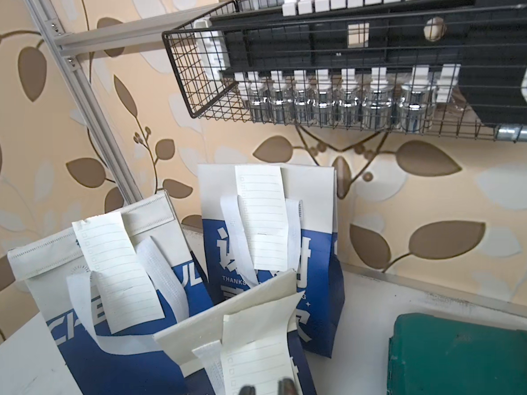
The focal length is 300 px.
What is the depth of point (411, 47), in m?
0.229
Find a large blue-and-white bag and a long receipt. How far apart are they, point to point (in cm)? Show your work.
Large blue-and-white bag: at (129, 380), depth: about 40.3 cm
Long receipt: at (126, 289), depth: about 38.6 cm
Offset in the image plane: about 11.8 cm
Depth offset = 40.3 - 38.6 = 1.7 cm
Straight-line distance = sqrt(offset in the image plane^2 + depth offset^2) = sqrt(11.8^2 + 1.7^2) = 11.9 cm
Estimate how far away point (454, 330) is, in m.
0.391
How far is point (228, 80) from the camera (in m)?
0.327
